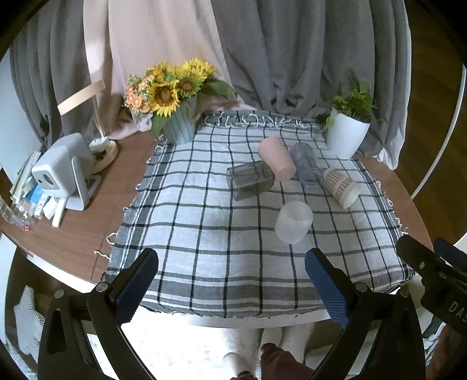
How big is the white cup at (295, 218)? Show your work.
Physical size ≈ 8.2 cm
Edges: (284, 242), (303, 202)
Size in pixels = √((303 - 284)² + (242 - 202)²) = 44 px
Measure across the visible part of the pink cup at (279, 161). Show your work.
Physical size ≈ 12.0 cm
Edges: (264, 139), (291, 178)
Size in pixels = √((291 - 264)² + (178 - 139)²) = 47 px
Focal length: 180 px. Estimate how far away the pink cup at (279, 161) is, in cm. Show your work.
Distance = focal length · physical size / size in pixels = 180 · 12.0 / 47 = 46.0 cm
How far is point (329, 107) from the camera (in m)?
0.596
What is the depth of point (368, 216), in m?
0.356
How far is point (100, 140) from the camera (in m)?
0.520
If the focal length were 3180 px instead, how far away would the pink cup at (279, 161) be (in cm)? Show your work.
Distance = focal length · physical size / size in pixels = 3180 · 12.0 / 47 = 811.9 cm
